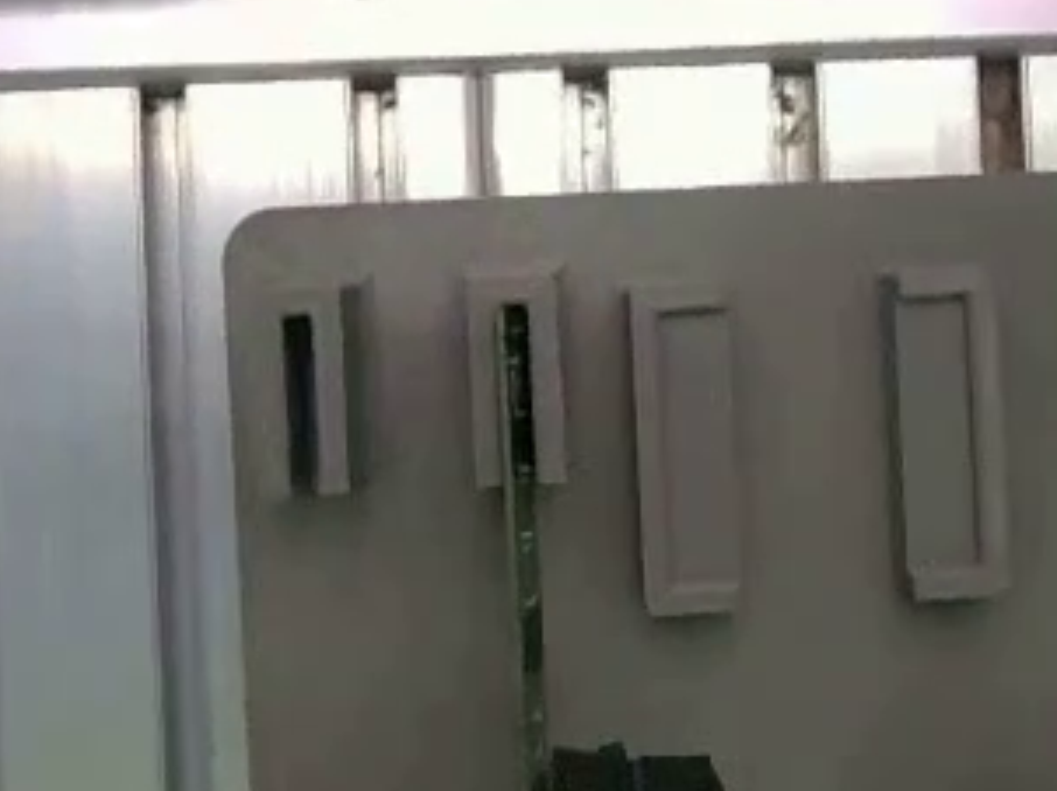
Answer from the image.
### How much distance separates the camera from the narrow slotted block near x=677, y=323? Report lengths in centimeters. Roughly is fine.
Roughly 25 centimeters from the viewpoint.

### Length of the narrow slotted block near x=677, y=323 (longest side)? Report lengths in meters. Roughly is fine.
About 0.06 meters, I think.

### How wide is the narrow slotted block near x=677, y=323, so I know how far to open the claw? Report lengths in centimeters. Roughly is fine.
About 2 centimeters, judging by the image.

